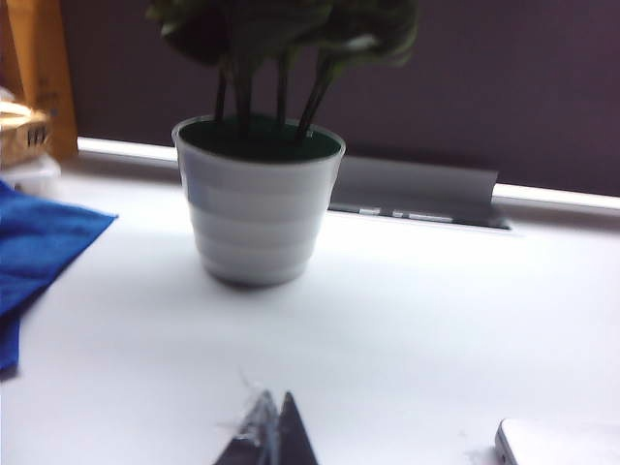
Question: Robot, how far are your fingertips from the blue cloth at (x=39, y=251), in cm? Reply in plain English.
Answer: Straight-line range from the fingertips to the blue cloth at (x=39, y=251): 41.8 cm.

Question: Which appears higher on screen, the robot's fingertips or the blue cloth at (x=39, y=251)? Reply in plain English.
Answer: The blue cloth at (x=39, y=251) is higher in the picture.

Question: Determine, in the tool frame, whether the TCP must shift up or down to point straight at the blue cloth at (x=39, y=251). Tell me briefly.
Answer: It's down in the gripper's frame.

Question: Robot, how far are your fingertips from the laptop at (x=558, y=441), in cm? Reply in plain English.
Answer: Straight-line range from the fingertips to the laptop at (x=558, y=441): 25.8 cm.

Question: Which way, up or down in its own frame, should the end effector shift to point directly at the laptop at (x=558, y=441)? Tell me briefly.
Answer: Move the gripper down.

